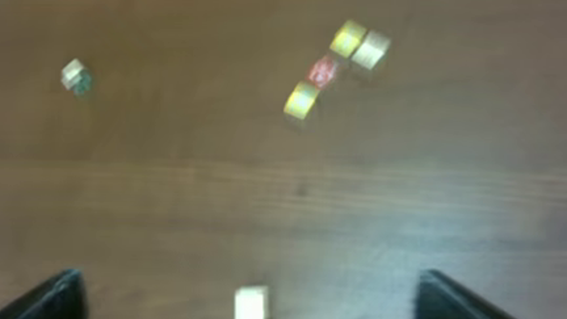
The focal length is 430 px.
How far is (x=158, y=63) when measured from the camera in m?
0.63

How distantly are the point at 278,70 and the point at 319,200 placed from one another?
0.633ft

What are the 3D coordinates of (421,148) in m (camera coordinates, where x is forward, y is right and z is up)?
(0.489, 0.153, 0.012)

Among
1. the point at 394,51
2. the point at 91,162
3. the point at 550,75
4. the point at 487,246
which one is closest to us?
the point at 487,246

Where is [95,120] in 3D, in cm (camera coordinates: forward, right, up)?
(61.8, -28.4, 5.9)

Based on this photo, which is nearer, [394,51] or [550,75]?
[550,75]

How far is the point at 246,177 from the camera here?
52.5cm

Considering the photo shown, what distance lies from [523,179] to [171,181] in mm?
400

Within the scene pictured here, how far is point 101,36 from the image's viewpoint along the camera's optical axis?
0.69 m

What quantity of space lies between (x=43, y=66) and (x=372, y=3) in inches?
21.56

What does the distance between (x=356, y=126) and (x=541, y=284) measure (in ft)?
0.78

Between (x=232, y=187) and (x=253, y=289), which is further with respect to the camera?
(x=232, y=187)

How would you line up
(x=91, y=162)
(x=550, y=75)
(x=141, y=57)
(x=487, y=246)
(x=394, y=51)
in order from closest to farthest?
(x=487, y=246)
(x=550, y=75)
(x=394, y=51)
(x=91, y=162)
(x=141, y=57)

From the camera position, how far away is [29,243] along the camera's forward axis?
1.838 ft

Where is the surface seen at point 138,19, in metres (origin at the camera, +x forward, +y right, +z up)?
(0.682, -0.242, 0.235)

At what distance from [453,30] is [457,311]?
1.723 feet

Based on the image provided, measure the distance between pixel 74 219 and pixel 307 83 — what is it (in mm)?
360

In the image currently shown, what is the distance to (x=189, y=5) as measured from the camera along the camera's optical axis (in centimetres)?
66.5

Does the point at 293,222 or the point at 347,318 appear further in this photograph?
the point at 293,222

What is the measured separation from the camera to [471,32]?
1.739ft

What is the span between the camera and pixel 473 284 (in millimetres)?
428

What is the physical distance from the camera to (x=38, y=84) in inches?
26.68

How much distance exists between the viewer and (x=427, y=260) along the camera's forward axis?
445 millimetres
